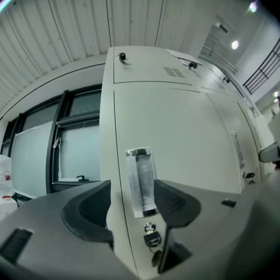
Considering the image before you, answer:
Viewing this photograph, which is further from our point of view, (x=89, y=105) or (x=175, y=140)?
(x=89, y=105)

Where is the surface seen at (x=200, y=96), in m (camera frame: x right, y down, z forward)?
(0.188, -0.131, 0.209)

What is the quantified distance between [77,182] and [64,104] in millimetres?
1269

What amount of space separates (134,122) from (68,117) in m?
1.245

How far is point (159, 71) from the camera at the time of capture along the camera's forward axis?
0.754 feet

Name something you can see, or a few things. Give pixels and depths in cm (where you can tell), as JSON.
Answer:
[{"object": "handle", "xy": [143, 180], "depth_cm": 12.0}, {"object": "key", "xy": [151, 239]}]

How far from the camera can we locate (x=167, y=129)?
0.505ft

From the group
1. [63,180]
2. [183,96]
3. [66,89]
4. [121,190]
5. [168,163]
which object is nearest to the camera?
[121,190]

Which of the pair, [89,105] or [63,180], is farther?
[89,105]

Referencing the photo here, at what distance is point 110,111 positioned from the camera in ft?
0.504

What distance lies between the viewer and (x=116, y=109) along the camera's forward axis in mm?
157

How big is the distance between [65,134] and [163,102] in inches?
50.91

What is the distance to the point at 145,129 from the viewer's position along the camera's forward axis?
5.87 inches

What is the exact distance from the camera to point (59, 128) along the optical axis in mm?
855

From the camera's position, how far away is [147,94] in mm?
180

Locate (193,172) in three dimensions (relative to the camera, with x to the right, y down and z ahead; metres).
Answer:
(0.098, 0.059, 0.133)

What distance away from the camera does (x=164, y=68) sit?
0.785ft

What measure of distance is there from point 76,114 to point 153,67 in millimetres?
1376
